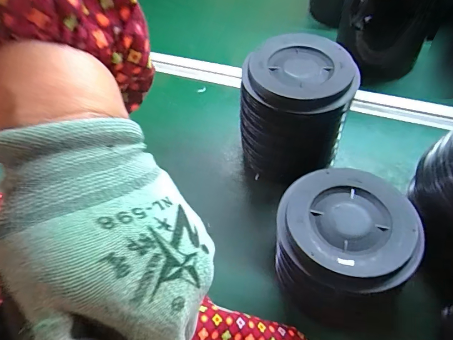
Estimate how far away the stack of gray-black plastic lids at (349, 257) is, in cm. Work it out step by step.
Endpoints: (349, 168), (350, 328)
True span ≈ 15.9 cm
Span in the image = √((350 − 349)² + (328 − 168)²) = 160 px
Focal length ≈ 350 px
Depth = focal length × true span / span in the image = 350 × 15.9 / 160 = 34.8 cm
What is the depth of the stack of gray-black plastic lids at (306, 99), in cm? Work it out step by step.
Endpoints: (289, 33), (289, 183)
True span ≈ 18.0 cm
Span in the image = 183 − 33 = 150 px
Depth = focal length × true span / span in the image = 350 × 18.0 / 150 = 42.0 cm
